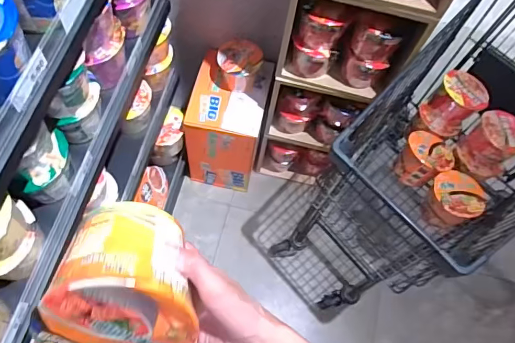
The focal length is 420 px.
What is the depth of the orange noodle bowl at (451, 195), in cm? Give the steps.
Opposite edges: (423, 202), (487, 201)
Real size ≈ 16.3 cm
Size in pixels = √((487 - 423)² + (202 - 201)²) = 64 px
Distance = focal length × real size / size in pixels = 420 × 16.3 / 64 = 107.0 cm
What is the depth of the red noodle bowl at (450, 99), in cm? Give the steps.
Opposite edges: (475, 76), (433, 132)
Real size ≈ 18.7 cm
Size in pixels = √((475 - 433)² + (132 - 76)²) = 70 px
Distance = focal length × real size / size in pixels = 420 × 18.7 / 70 = 112.2 cm
